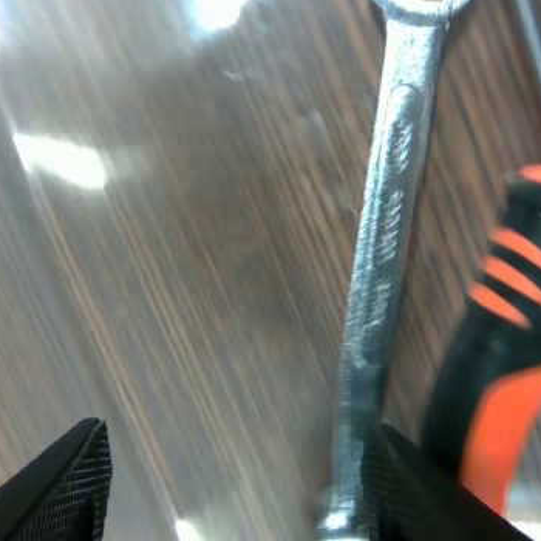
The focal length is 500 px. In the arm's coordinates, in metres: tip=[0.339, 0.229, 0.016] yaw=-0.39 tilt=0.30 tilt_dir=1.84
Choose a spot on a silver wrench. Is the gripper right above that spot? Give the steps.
Silver wrench: at (419, 6)
Going straight down, the gripper lands at: (256, 383)
Gap right in the image ≈ 0.031 m
Gap up in the image ≈ 0.083 m
Image right, in the arm's axes = (cos(yaw), sin(yaw)) = (cos(-0.39), sin(-0.39)) = (0.925, -0.380)
Image up, in the arm's axes = (-sin(yaw), cos(yaw)) = (0.380, 0.925)
Move = gap right · image right + gap up · image up = 0.031 · (0.925, -0.380) + 0.083 · (0.380, 0.925) = (0.060, 0.065) m
New position = tip + move = (0.339, 0.229) + (0.060, 0.065) = (0.399, 0.294) m
Distance to move = √(0.060² + 0.065²) = 0.088 m
Lined up (within 0.02 m)? 0.088 ≥ 0.02, so no
